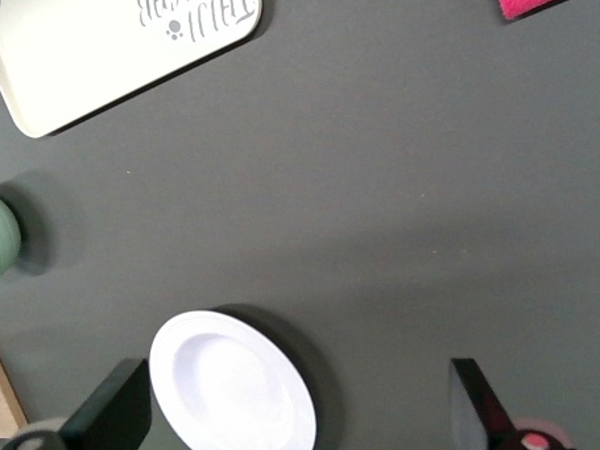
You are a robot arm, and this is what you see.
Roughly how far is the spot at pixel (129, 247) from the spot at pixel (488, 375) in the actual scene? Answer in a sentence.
Measured point to point, the spot at pixel (129, 247) and the spot at pixel (488, 375) are 426 mm apart.
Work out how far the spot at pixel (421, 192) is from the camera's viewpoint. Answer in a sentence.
From the viewpoint of this photo, the spot at pixel (421, 192) is 442 mm away.
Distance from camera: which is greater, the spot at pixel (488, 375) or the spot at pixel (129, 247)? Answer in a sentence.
Comparing the spot at pixel (129, 247) and the spot at pixel (488, 375), the more distant object is the spot at pixel (129, 247).
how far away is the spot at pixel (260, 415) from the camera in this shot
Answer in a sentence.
Relative to the camera, the spot at pixel (260, 415) sits at a depth of 604 mm.
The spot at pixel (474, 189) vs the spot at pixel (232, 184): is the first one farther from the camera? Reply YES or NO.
NO
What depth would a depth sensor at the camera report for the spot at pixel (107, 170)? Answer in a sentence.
The z-distance from the camera to the spot at pixel (107, 170) is 602 mm.
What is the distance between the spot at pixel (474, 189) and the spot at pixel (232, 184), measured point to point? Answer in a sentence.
The straight-line distance between the spot at pixel (474, 189) and the spot at pixel (232, 184) is 241 mm.
